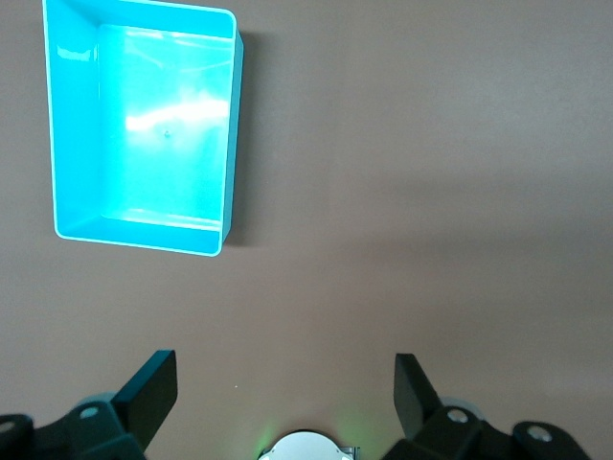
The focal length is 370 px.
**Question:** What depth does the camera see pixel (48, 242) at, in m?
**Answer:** 0.639 m

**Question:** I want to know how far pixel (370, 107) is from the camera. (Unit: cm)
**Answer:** 58.0 cm

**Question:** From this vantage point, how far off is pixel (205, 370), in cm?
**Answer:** 69.1 cm

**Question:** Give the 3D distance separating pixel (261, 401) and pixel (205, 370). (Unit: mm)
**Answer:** 122 mm

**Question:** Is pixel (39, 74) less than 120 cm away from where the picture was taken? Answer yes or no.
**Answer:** Yes

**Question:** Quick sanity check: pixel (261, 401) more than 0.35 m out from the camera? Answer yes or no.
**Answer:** Yes

